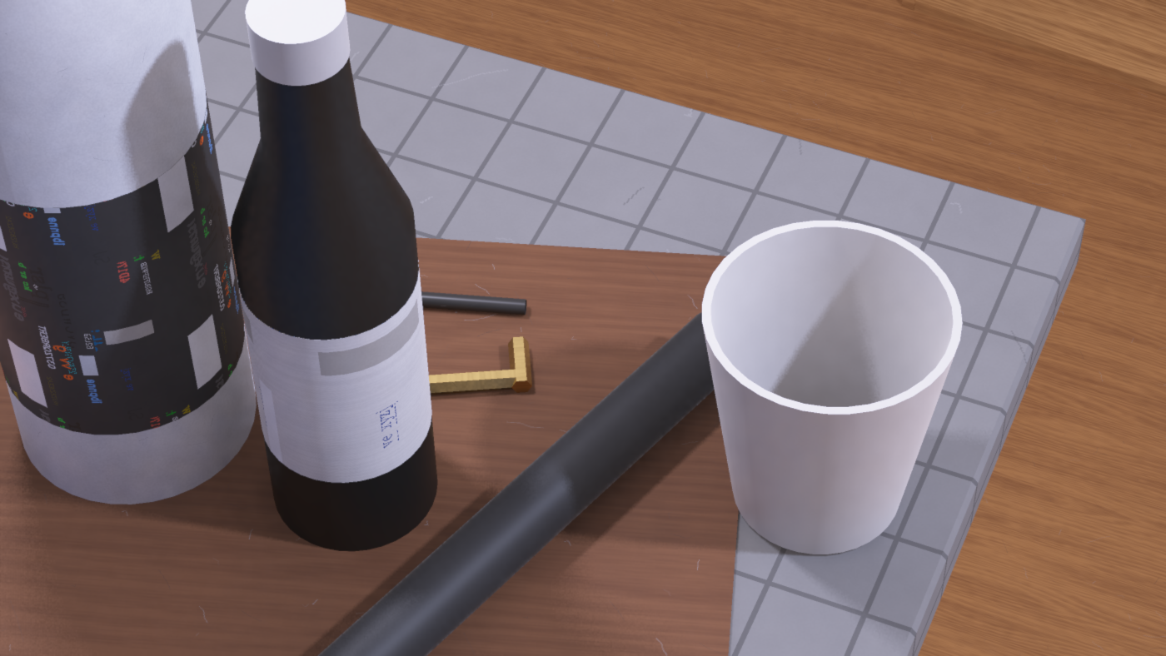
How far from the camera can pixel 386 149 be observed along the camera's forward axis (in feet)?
3.54

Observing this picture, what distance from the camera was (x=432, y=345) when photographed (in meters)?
1.01

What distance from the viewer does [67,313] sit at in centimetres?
87.9

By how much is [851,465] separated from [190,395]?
23.3 cm

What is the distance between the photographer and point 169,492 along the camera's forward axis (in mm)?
957

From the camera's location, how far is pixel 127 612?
0.93m

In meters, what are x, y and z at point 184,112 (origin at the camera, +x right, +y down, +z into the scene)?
(-0.128, -0.069, 0.847)

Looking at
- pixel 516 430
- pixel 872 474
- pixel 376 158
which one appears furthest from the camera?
pixel 516 430

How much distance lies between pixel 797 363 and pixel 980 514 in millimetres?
1103

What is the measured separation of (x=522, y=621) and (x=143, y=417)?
0.15m

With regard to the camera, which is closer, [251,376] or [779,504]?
[779,504]

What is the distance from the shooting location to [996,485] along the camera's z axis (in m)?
2.04

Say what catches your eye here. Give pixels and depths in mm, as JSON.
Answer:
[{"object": "bottle", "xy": [331, 294], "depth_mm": 840}, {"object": "hex key", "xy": [490, 379], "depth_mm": 986}]

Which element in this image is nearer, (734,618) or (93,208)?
(93,208)

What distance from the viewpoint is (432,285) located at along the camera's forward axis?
3.369 feet

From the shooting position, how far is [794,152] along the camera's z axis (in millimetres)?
1075

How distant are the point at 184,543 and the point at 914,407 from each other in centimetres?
26.8

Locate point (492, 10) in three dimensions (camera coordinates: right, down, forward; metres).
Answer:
(-0.083, -0.291, 2.415)
